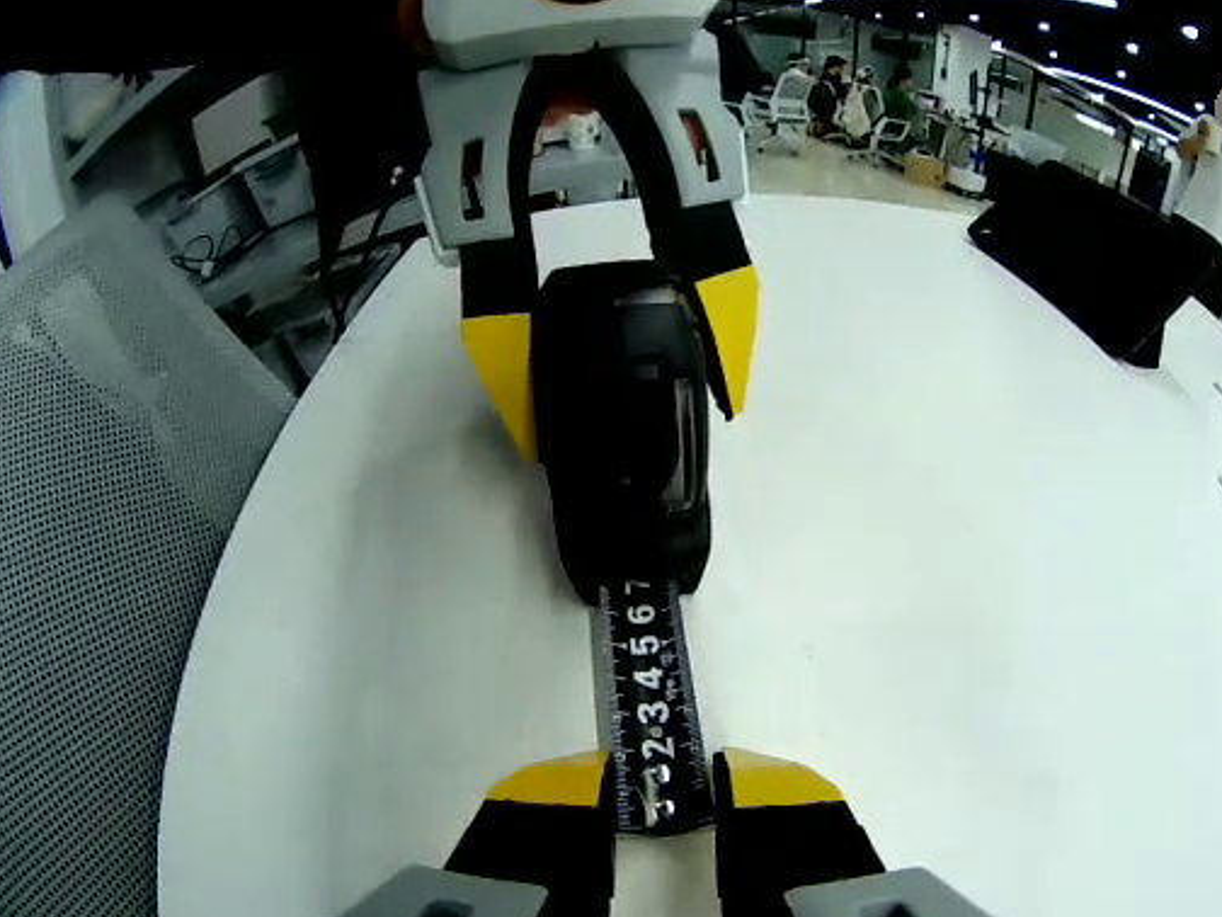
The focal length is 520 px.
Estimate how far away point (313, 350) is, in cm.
112.4
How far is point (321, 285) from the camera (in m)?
1.002
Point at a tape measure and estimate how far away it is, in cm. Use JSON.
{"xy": [638, 627], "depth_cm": 14.3}
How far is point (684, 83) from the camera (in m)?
0.112
